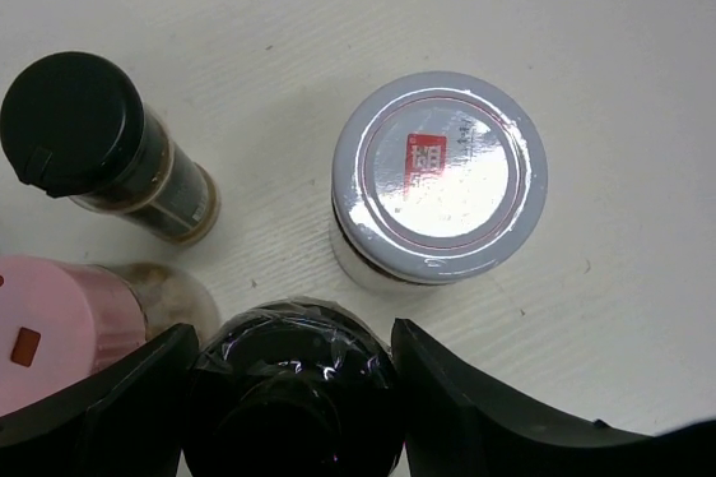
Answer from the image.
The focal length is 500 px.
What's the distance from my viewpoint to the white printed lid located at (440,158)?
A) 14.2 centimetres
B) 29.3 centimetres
A)
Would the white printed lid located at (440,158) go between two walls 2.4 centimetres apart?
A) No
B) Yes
A)
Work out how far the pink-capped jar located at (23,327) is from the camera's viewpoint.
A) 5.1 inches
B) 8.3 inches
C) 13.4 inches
A)
